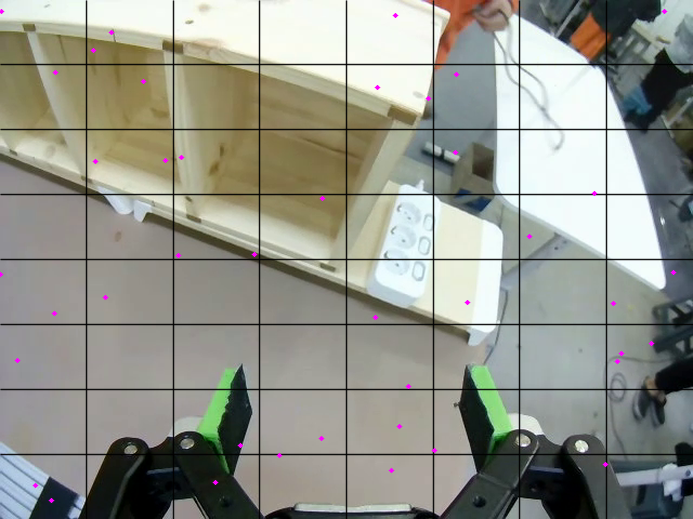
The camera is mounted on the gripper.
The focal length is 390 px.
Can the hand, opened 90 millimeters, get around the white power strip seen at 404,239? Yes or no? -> Yes
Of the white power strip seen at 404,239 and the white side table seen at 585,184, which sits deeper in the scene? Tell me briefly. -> The white side table, I'd say.
